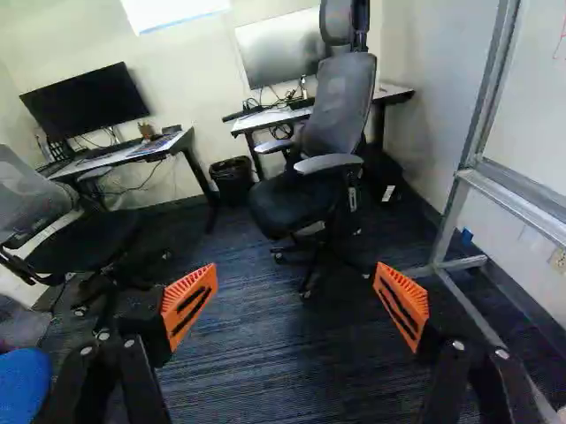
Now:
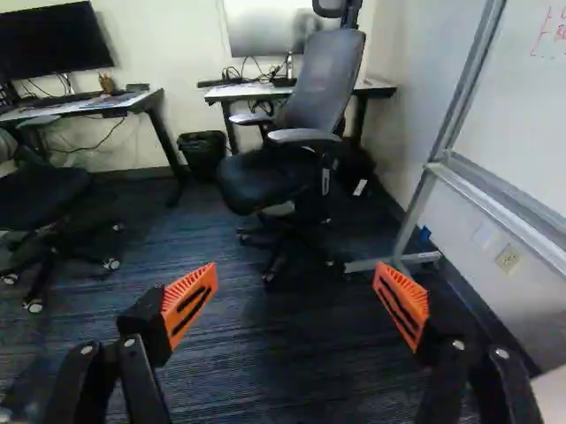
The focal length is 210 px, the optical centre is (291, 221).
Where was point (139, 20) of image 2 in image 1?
[167, 72]
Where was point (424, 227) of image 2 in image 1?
[465, 230]
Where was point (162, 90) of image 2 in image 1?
[192, 128]
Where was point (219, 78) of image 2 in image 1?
[241, 110]
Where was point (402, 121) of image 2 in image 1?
[425, 122]
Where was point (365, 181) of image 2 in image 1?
[393, 187]
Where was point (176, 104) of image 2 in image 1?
[205, 138]
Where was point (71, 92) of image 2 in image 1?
[116, 141]
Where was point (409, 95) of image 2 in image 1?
[430, 96]
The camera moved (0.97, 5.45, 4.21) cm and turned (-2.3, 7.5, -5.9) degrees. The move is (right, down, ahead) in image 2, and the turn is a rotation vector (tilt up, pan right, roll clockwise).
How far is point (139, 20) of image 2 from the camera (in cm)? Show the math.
In image 1: (167, 72)
Lens distortion: too large to triangulate
Depth by eye ≈ 137.7 cm
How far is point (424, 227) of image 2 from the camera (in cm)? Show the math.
In image 1: (465, 230)
Lens distortion: small
Corrected for the turn = (465, 230) rotated by (2.3, -7.5, 5.9) degrees = (421, 236)
Disparity in y = 236 − 227 = 9 px, too small to triangulate
Depth by eye ≈ 127.5 cm
